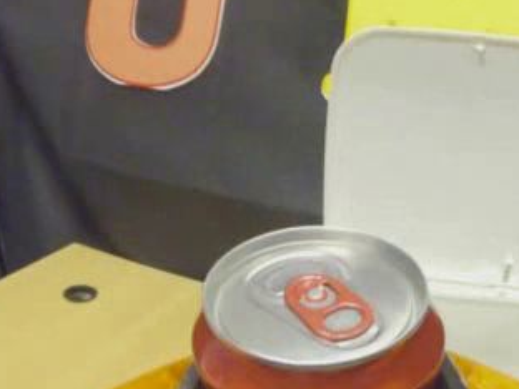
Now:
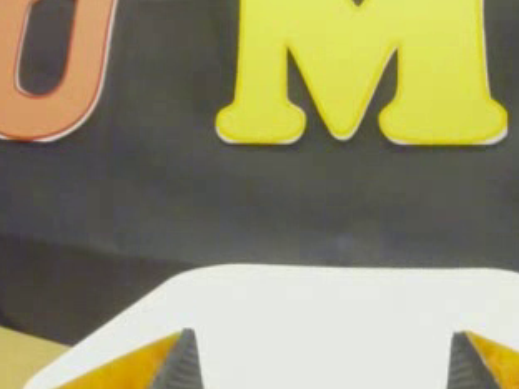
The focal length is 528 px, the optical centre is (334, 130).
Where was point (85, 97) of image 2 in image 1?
[200, 52]
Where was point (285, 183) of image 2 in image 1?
hidden
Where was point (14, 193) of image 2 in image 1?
[128, 137]
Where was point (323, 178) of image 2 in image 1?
hidden
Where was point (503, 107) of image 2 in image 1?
out of view
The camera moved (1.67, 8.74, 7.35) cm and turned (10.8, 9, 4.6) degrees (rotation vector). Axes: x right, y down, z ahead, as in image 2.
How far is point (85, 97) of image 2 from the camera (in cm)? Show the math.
In image 1: (200, 52)
Lens distortion: too large to triangulate
Depth by eye ≈ 67.1 cm
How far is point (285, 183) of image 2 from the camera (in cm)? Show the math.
In image 1: hidden, so can't triangulate
Depth by eye ≈ 62.7 cm
